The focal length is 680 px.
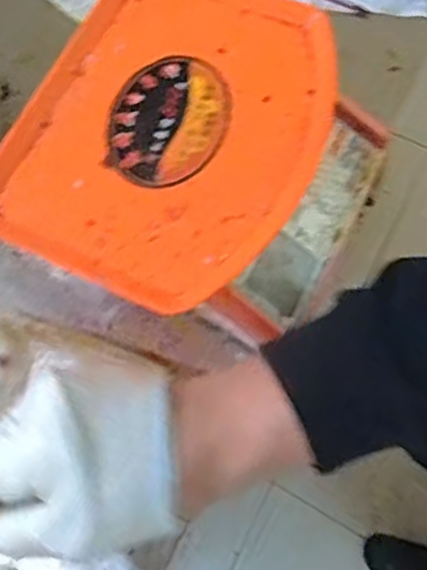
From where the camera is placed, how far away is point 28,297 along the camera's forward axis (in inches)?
24.88

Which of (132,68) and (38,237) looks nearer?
(38,237)

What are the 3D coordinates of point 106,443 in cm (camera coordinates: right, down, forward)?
(-4.9, 7.0, 32.4)

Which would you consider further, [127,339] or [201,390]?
[127,339]

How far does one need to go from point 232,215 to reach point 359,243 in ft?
3.20

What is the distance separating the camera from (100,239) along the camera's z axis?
0.51 m

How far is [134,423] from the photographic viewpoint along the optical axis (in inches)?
13.14

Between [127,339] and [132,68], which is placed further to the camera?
[127,339]

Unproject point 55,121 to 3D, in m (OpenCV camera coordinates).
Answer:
(-0.132, -0.136, 0.546)

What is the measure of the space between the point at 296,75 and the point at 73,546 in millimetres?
394

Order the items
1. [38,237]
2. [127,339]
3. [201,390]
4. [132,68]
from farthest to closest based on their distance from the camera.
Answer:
[127,339] → [132,68] → [38,237] → [201,390]

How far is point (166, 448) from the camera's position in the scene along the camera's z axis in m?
0.34

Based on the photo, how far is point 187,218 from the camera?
0.52m

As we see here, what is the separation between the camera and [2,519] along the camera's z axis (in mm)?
336

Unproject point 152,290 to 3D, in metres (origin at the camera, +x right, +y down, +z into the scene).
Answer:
(-0.045, 0.002, 0.499)

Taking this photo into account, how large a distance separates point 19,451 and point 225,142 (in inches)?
12.11

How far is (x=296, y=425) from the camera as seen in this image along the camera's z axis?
0.34 metres

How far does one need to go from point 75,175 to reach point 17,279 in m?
0.15

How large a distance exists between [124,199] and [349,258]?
3.086ft

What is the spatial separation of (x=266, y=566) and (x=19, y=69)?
101.8cm

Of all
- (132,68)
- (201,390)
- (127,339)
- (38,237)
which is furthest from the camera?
(127,339)

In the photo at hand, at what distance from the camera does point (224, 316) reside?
1.862 feet

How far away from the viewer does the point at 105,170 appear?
533 mm
